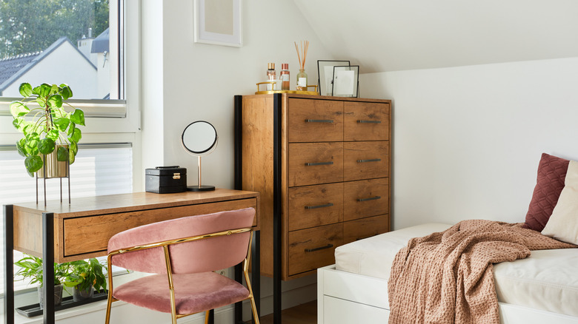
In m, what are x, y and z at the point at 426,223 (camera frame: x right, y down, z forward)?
(0.88, 0.39, 3.53)

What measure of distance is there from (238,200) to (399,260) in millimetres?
810

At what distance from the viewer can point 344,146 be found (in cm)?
325

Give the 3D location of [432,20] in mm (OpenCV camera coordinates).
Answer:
(807, -798, 3119)

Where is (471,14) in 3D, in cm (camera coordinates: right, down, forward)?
(97, -79, 296)

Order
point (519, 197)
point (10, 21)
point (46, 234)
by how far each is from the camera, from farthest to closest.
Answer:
point (519, 197) > point (10, 21) > point (46, 234)

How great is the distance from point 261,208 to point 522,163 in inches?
58.3

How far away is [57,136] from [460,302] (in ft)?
5.74

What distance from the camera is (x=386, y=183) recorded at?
3.59 m

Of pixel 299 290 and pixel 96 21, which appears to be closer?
pixel 96 21

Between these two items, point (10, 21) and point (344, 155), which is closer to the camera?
point (10, 21)

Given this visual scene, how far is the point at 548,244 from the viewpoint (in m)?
2.54

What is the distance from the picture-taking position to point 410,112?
3578 millimetres

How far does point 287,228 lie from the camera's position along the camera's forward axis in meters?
2.92

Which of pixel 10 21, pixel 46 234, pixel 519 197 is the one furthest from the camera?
pixel 519 197

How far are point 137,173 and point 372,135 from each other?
144 centimetres

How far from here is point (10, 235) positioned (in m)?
2.25

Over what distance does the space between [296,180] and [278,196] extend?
131mm

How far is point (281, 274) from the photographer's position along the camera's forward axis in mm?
2965

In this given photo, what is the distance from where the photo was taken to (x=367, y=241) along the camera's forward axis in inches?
110

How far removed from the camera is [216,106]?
3.08 m

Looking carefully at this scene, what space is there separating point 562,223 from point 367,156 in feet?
3.88

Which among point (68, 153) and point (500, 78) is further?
point (500, 78)
